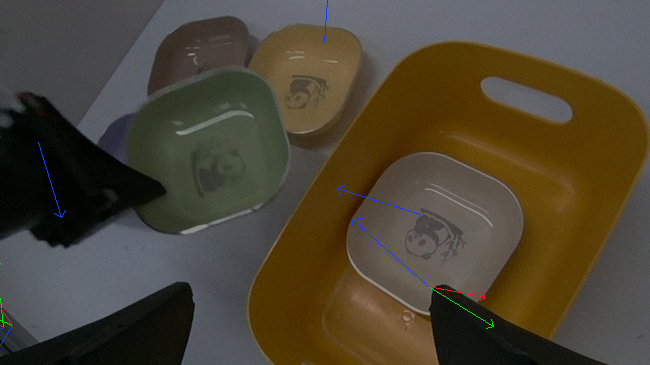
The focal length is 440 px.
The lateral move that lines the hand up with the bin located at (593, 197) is 242 mm right.
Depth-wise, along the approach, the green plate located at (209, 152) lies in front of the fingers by 243 mm.
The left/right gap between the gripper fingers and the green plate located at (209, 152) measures 106 mm left.
